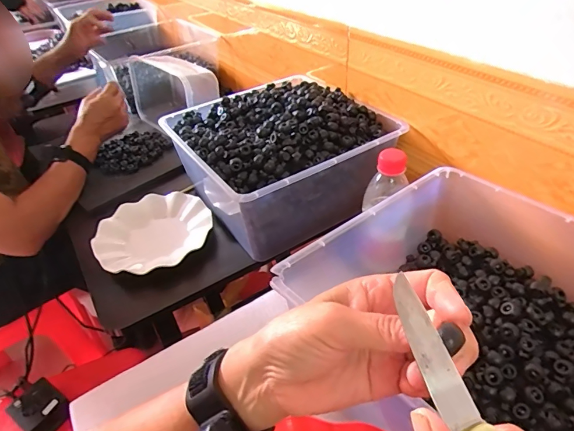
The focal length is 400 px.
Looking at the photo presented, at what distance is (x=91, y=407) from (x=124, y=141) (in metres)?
0.550

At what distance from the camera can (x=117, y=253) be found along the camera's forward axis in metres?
0.610

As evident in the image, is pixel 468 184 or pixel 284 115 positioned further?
pixel 284 115

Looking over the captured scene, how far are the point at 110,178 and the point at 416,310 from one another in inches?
28.01

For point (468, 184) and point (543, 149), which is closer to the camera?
point (543, 149)

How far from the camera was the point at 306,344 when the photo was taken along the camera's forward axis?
21.8 centimetres

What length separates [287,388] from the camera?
0.232m

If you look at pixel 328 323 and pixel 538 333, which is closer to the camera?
pixel 328 323

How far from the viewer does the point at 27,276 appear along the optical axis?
0.813 metres

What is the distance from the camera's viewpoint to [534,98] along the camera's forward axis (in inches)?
17.09

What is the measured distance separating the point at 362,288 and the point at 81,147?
68.1cm

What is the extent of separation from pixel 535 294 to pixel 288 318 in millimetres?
331

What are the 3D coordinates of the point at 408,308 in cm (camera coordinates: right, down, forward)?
(5.7, 4.3, 18.9)

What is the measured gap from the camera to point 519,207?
48.1 cm

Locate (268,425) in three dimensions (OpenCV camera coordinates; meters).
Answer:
(-0.012, 0.135, 0.258)

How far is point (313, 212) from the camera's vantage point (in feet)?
1.968

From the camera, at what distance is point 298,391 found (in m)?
0.232

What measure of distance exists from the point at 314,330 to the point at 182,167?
2.064 ft

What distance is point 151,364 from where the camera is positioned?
0.478m

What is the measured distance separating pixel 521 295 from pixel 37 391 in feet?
2.511

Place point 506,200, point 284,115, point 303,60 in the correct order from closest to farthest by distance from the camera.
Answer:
point 506,200 → point 284,115 → point 303,60

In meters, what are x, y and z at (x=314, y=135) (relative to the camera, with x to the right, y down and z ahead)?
(0.040, -0.114, 0.574)

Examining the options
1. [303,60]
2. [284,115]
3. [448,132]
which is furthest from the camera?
[303,60]
